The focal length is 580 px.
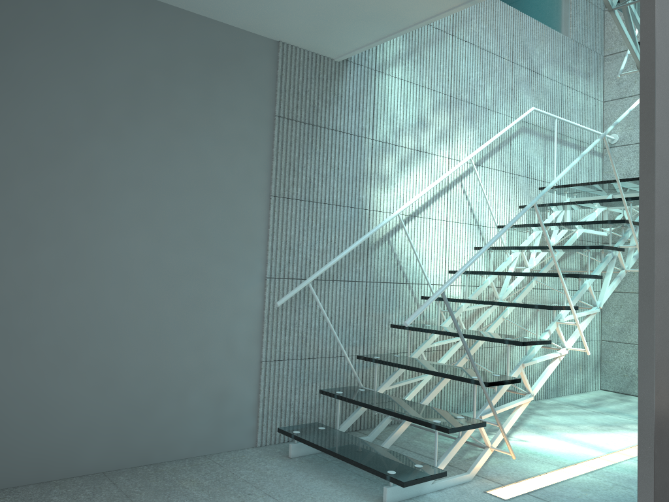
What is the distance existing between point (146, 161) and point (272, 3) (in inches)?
34.6

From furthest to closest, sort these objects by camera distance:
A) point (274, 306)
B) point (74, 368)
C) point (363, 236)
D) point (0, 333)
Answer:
1. point (363, 236)
2. point (274, 306)
3. point (74, 368)
4. point (0, 333)

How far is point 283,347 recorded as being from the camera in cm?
288

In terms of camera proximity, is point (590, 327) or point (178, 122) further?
point (590, 327)

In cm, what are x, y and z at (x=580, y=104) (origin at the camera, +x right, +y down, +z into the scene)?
(201, -103, 472)

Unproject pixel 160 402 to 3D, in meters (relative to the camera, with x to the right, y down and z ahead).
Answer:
(-0.75, 0.74, 2.49)

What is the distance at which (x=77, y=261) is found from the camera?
90.7 inches

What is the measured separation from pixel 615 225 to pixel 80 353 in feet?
9.29

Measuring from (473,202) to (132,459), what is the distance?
2.54 m

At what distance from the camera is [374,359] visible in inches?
115

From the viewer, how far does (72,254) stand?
229cm

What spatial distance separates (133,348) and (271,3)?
1.59m

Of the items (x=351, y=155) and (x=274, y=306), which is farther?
(x=351, y=155)

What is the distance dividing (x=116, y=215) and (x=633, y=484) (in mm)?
2480

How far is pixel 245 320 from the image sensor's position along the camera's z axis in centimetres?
277

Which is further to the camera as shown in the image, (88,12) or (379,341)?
(379,341)

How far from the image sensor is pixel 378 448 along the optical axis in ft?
8.11

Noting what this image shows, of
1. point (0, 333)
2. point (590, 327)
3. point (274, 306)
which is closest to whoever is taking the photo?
point (0, 333)

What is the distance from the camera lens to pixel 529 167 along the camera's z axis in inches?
167

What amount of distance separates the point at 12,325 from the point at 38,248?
296 mm

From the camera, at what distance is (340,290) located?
3.12 metres

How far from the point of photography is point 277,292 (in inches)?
113

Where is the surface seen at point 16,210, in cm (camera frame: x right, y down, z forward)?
(-119, -8, 218)
